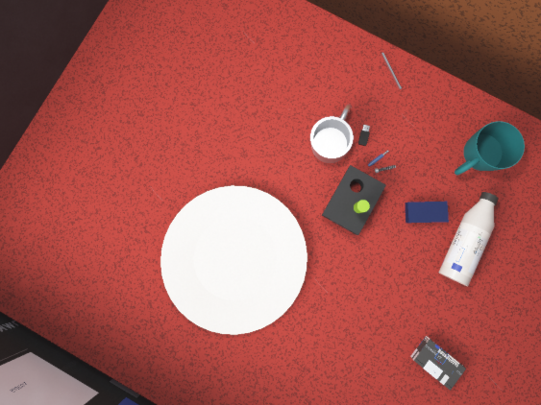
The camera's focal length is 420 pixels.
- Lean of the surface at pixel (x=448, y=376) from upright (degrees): 90°
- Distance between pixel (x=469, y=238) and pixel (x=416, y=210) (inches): 4 inches
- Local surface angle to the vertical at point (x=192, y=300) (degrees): 77°
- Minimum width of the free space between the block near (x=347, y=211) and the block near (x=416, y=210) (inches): 2 inches
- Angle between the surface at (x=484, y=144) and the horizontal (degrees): 0°
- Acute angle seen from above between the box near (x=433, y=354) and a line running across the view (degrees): 39°
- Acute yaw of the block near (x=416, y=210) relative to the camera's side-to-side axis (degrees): 1°
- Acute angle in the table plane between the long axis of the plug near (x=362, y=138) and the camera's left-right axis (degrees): 76°
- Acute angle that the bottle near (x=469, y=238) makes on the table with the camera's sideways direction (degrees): 63°
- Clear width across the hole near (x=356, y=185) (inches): 1 inch
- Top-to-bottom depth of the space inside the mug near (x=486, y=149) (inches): 3 inches
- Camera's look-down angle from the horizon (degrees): 84°
